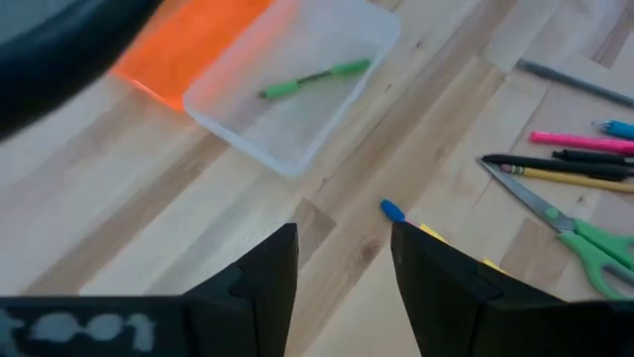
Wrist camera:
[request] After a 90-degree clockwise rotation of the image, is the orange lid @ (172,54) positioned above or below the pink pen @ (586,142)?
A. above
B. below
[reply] A
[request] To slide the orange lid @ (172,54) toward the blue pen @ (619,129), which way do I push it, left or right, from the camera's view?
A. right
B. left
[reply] A
